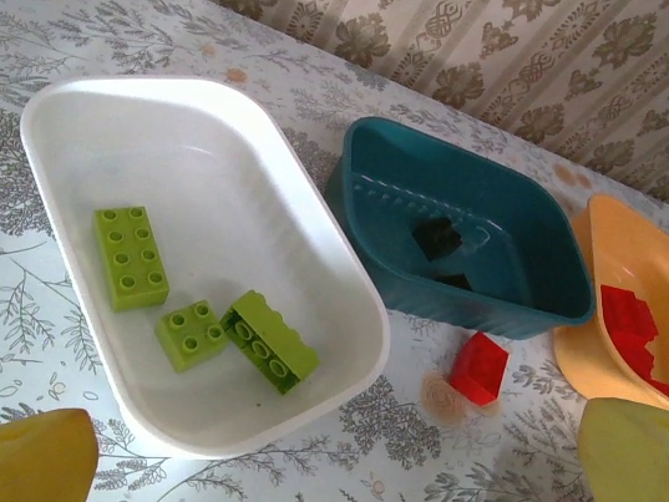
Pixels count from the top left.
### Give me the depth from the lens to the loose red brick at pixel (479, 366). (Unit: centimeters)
37.6

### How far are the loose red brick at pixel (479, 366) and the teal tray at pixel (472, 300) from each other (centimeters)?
6.0

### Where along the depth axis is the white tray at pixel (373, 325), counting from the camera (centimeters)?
30.5

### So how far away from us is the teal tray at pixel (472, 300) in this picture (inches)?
13.8

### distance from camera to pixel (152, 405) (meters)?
0.274

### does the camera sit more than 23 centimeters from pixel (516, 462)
Yes.

